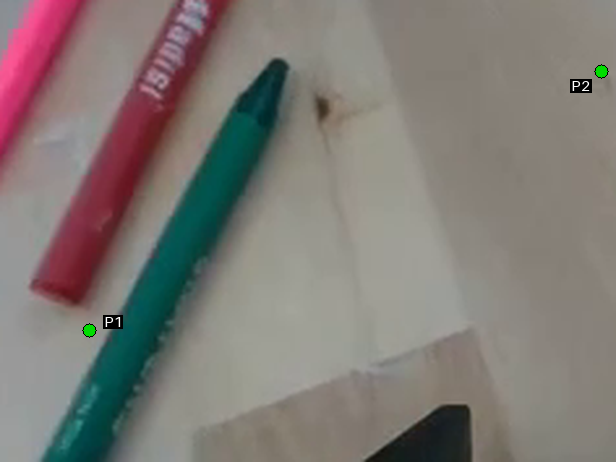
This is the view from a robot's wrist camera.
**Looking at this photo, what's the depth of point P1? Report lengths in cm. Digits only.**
15.2

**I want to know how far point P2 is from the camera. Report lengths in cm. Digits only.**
13.5

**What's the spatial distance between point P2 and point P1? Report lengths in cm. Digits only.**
9.5

